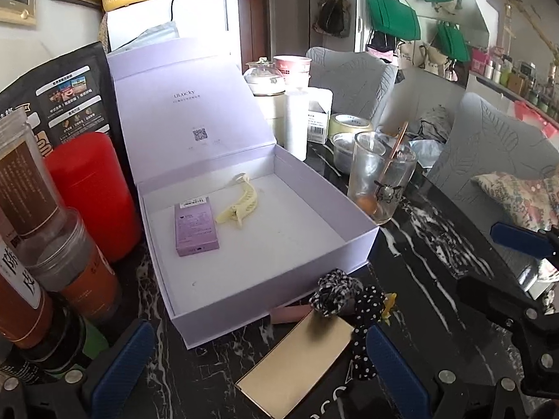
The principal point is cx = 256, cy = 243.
Express the location of the red canister relative to the camera as a 3D vector in inches, with the axes being x right, y down, z forward.
Answer:
(-6.8, -3.1, 8.2)
